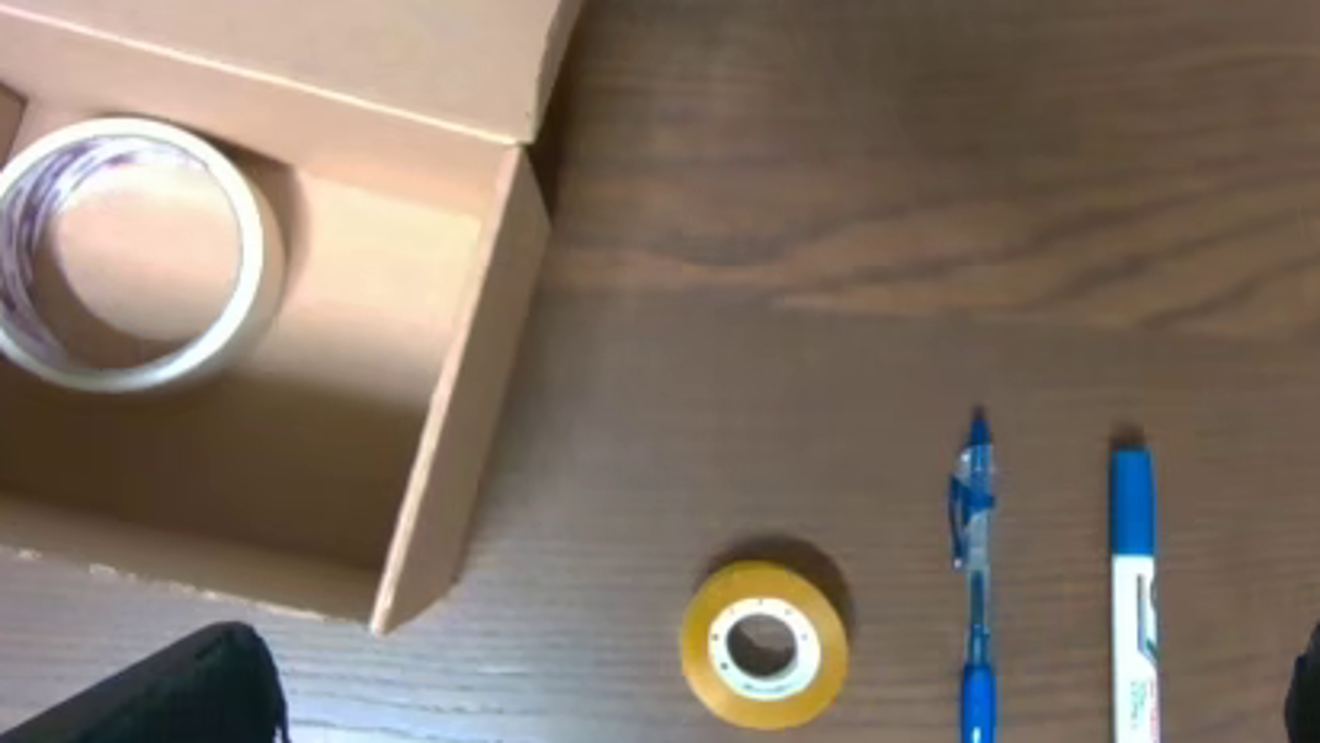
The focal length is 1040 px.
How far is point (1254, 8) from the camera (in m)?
0.426
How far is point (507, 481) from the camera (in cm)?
36.5
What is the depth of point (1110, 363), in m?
0.398
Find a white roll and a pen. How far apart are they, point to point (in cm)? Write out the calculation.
White roll: at (97, 148), depth: about 34.7 cm
Pen: at (972, 501), depth: about 38.0 cm
Difference across the image: about 32.4 cm
Depth difference = 38.0 - 34.7 = 3.3 cm
Straight-line distance = sqrt(difference across the image^2 + depth difference^2) = sqrt(32.4^2 + 3.3^2) = 32.6 cm
